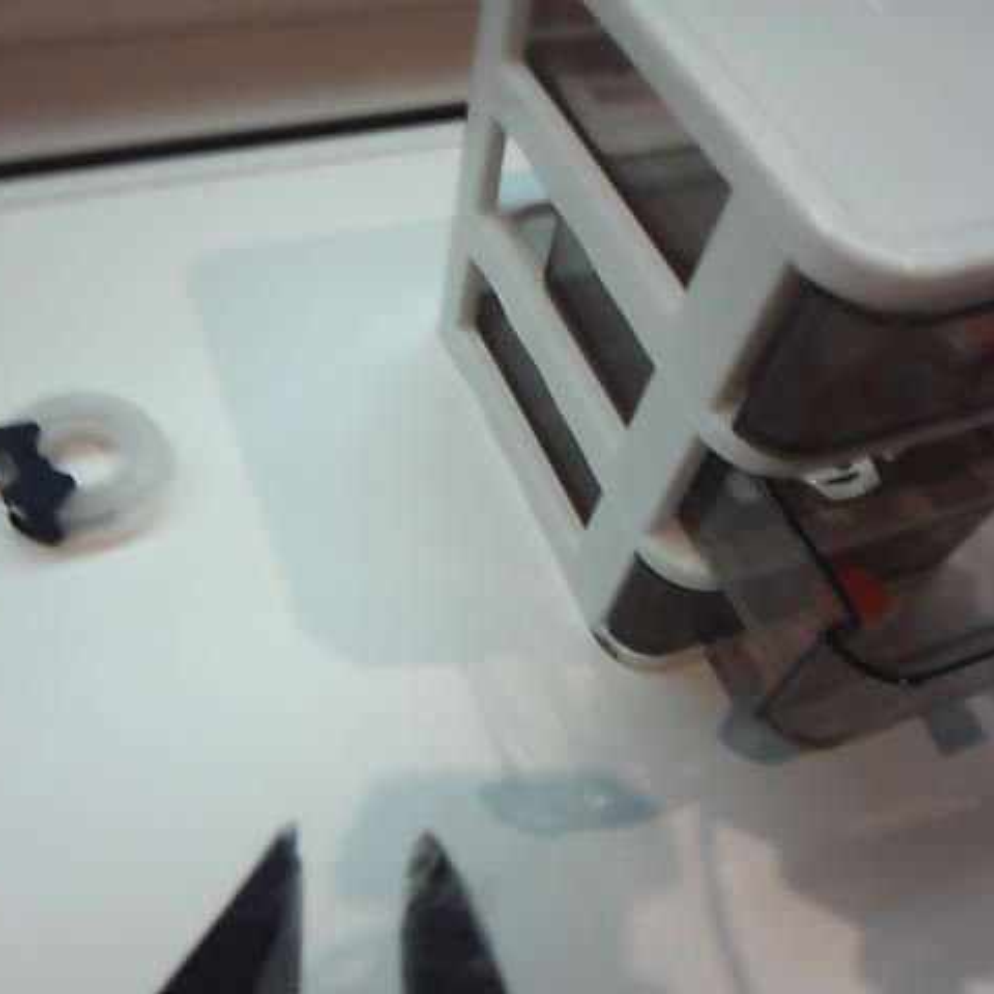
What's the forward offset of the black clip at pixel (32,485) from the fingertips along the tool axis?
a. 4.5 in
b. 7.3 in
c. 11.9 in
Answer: b
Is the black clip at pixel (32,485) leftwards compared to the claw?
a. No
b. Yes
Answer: b
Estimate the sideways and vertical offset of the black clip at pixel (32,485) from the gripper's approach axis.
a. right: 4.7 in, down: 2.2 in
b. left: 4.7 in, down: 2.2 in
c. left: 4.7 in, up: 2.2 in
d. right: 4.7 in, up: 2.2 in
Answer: b
